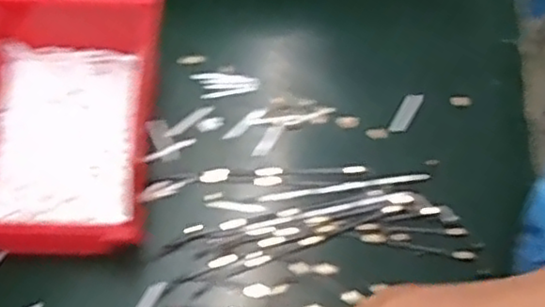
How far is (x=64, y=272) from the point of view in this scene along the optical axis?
1.307 feet

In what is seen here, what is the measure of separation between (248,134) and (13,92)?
14.9 cm

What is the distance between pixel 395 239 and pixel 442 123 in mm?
90

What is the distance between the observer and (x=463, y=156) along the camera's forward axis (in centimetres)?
44.2

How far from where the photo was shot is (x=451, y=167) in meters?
0.438

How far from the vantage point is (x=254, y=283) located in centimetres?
40.0

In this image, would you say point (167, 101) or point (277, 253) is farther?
point (167, 101)

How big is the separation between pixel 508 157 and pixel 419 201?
0.232 feet

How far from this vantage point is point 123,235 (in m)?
0.377

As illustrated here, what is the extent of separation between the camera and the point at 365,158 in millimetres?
439

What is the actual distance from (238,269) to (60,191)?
0.113 metres

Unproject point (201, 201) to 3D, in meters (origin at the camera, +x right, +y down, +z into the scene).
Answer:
(-0.044, 0.029, 0.421)

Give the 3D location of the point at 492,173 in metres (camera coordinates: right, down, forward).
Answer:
(0.140, 0.012, 0.437)

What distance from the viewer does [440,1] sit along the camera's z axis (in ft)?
1.660

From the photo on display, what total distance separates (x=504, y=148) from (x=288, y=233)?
15.5cm

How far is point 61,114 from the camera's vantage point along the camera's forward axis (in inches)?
16.20

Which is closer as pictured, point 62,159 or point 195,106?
point 62,159

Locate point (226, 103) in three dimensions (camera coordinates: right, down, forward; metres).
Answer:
(-0.031, -0.034, 0.456)

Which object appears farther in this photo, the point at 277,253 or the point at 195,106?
the point at 195,106

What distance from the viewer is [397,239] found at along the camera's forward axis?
16.35 inches

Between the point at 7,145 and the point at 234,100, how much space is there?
0.146 metres
